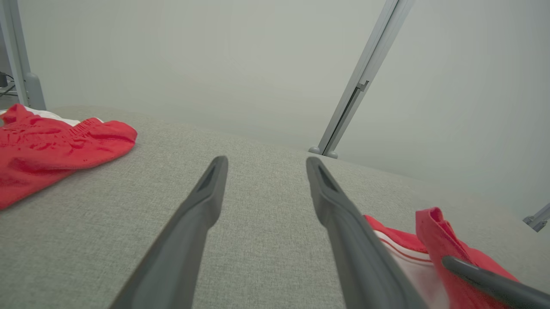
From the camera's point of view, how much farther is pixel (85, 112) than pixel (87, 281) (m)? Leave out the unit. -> 0.195
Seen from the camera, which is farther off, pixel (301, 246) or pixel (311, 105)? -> pixel (311, 105)
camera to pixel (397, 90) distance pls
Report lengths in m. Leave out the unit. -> 0.656
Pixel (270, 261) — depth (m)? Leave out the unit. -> 0.204
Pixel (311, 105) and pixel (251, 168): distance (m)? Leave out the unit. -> 0.427
